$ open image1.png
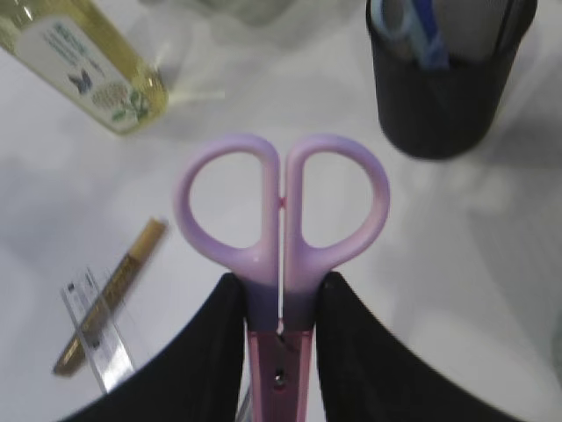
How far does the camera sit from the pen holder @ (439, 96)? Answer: About 228mm from the camera.
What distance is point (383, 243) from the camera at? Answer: Around 296mm.
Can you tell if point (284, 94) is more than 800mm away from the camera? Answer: No
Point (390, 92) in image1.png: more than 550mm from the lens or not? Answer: No
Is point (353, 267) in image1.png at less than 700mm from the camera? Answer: Yes
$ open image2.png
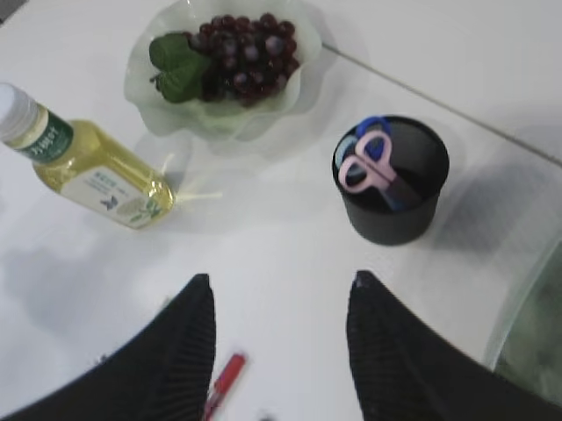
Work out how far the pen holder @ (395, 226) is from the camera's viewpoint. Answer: Somewhere near 330mm.
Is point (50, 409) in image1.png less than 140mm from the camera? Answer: No
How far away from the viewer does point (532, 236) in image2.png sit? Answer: The camera is 366mm from point (532, 236) in image2.png.
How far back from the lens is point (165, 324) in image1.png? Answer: Its depth is about 321mm.
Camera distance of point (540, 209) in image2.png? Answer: Its depth is about 373mm.
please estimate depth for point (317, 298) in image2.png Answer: Estimated at 391mm.
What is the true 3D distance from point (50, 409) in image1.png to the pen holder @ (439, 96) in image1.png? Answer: ~344mm
